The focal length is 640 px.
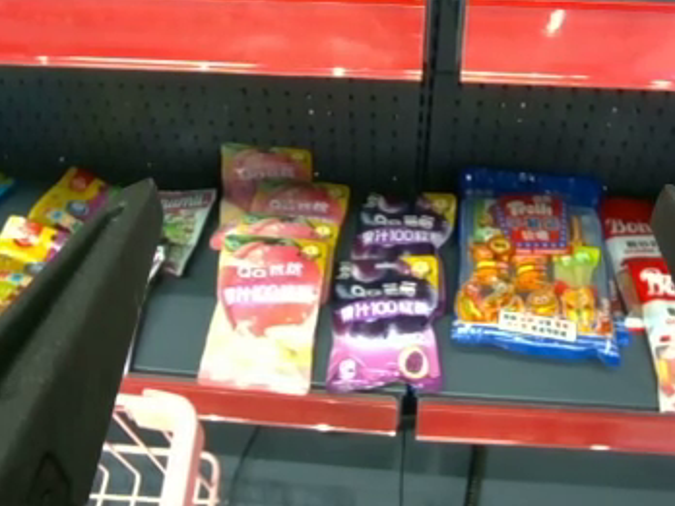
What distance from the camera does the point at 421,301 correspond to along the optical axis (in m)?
0.669

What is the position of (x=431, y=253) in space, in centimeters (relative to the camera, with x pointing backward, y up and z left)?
(-70.6, 0.0, -10.4)

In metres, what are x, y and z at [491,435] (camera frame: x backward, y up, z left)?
(-0.617, -0.175, -0.148)

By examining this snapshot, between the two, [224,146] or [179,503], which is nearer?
[179,503]

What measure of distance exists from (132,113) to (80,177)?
0.384ft

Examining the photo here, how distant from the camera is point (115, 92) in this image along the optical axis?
76.8 centimetres

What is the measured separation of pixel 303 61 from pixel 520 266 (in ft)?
1.290

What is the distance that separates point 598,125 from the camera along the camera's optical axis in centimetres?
71.3

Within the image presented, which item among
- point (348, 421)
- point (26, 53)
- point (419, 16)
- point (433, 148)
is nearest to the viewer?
point (419, 16)

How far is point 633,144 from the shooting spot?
72.6 cm

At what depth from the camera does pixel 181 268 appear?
2.356 ft

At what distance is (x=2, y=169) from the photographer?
87.6cm

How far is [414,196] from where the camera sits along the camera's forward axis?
0.769 metres

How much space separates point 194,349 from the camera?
2.153ft

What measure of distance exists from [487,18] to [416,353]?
370 mm

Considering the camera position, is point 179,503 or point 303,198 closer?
point 179,503

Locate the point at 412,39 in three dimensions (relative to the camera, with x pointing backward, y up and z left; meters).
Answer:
(-0.343, 0.115, -0.041)

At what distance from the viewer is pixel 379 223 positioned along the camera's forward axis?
740 mm

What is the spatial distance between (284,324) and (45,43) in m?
0.349

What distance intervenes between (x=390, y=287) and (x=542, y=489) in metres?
0.496

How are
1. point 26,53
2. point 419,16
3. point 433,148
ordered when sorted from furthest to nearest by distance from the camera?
point 433,148, point 26,53, point 419,16

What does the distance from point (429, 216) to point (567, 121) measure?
0.618 feet

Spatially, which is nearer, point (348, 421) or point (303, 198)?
point (348, 421)
